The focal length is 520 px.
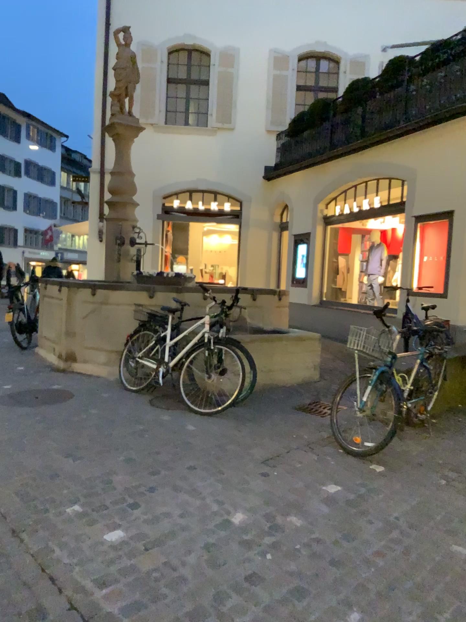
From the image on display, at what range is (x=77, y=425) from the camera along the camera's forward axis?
4246 mm

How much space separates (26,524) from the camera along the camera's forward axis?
2.72m

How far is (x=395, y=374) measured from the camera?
3.76 meters

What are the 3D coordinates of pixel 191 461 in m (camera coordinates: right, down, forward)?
(-0.28, 1.09, 3.59)

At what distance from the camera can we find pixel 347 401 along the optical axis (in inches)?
157

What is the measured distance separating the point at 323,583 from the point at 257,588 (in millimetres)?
291

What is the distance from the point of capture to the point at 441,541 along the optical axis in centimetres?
261

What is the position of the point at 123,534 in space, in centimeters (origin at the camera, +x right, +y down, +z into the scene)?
(-55, 117, 263)

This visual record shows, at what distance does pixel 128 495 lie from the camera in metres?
3.06

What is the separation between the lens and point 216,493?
10.2 feet

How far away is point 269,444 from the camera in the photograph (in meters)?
3.95

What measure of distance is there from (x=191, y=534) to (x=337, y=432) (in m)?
1.67

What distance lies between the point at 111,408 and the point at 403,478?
8.49 feet

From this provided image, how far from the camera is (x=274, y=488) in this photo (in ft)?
10.5

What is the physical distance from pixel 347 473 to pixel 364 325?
3.87 ft

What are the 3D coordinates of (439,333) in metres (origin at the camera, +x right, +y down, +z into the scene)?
(1.66, 0.23, 4.14)

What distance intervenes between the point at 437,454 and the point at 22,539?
2.83 m
